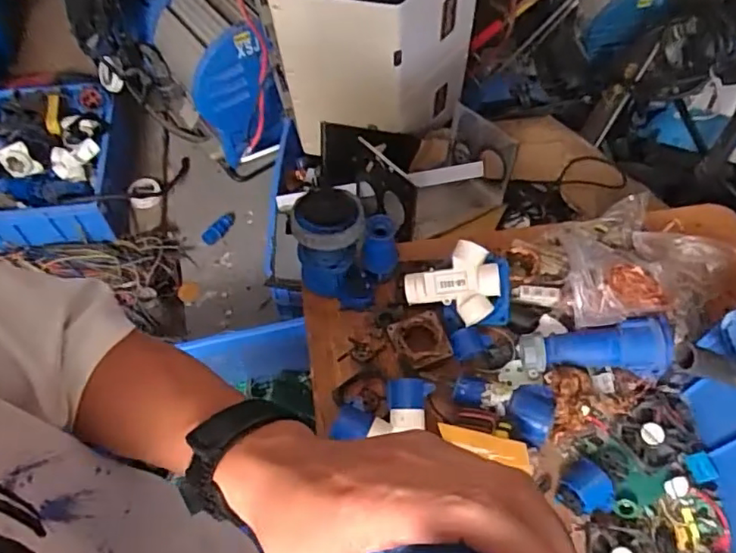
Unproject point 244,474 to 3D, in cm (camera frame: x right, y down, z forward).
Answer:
(-5.8, 9.3, 27.3)

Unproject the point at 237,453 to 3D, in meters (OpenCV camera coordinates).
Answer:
(-0.064, 0.086, 0.284)

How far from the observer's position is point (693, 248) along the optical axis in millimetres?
1003

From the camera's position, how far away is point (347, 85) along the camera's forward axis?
139.0 cm

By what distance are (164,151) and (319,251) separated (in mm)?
1370

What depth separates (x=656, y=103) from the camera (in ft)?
5.28

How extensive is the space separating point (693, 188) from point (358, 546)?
1.46 metres

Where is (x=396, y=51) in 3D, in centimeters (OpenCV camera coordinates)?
(5.9, -46.6, 121.4)

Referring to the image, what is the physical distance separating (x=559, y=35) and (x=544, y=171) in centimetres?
85.6

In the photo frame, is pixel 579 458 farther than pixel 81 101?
No

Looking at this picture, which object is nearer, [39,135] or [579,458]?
[579,458]

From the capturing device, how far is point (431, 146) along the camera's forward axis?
1.49m

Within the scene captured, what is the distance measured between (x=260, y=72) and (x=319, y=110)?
0.27m

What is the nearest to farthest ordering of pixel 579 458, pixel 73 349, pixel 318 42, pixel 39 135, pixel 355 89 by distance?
1. pixel 73 349
2. pixel 579 458
3. pixel 318 42
4. pixel 355 89
5. pixel 39 135

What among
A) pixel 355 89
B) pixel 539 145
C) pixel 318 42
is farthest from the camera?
pixel 539 145

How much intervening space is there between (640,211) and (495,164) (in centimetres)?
45.5

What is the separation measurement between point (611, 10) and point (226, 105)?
1261 millimetres

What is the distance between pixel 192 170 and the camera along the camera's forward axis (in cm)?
197.5

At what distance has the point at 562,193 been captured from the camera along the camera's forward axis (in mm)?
1472

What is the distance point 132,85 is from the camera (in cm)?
181.4

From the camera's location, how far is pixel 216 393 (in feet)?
1.12

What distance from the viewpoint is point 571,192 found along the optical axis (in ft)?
4.83

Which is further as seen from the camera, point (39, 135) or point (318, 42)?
point (39, 135)
